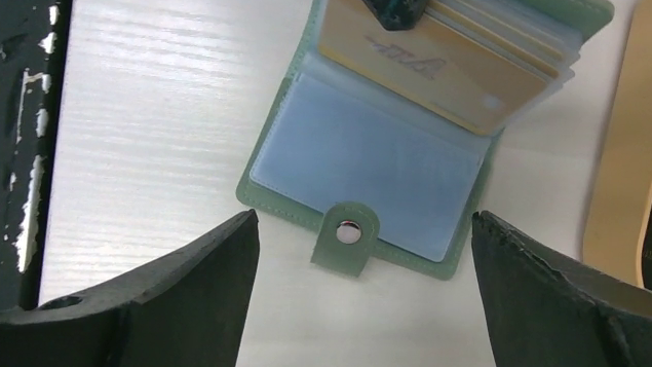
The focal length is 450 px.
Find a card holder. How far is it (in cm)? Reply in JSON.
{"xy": [366, 170], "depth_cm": 19.8}
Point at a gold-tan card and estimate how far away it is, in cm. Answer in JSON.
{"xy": [423, 60], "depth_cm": 17.2}
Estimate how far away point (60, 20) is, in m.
0.19
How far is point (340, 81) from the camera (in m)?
0.20
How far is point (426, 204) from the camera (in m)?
0.20
